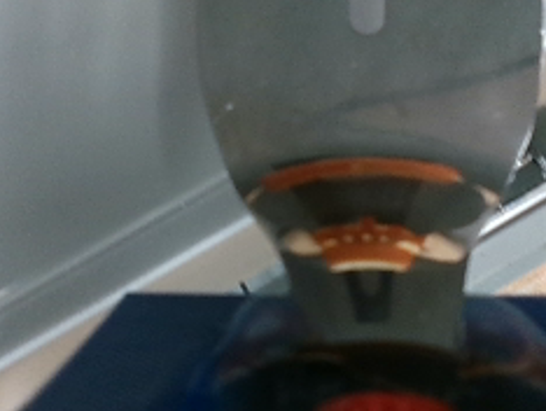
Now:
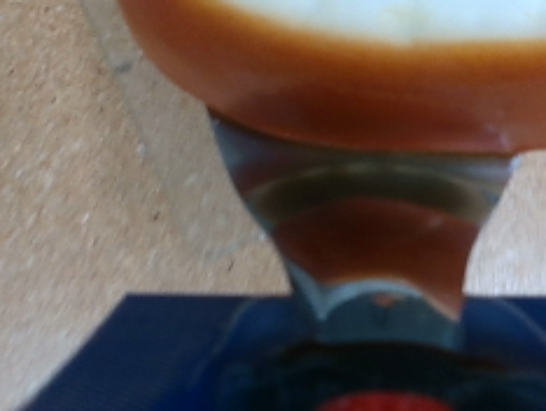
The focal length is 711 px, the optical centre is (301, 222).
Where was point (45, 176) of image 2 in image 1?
out of view
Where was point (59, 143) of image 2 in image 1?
out of view
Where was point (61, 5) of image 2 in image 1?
out of view
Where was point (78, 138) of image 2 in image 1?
out of view
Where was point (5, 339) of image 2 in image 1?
out of view
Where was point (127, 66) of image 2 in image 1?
out of view
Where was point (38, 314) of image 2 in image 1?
out of view
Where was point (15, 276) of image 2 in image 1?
out of view
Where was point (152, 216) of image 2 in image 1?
out of view
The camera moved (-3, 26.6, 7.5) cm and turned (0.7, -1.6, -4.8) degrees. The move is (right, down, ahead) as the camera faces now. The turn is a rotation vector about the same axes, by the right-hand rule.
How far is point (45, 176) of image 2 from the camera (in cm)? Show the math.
Same point in image 1: out of view, so can't triangulate
Depth by eye ≈ 27.6 cm
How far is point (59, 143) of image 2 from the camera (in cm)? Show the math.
Same point in image 1: out of view, so can't triangulate
Depth by eye ≈ 27.8 cm
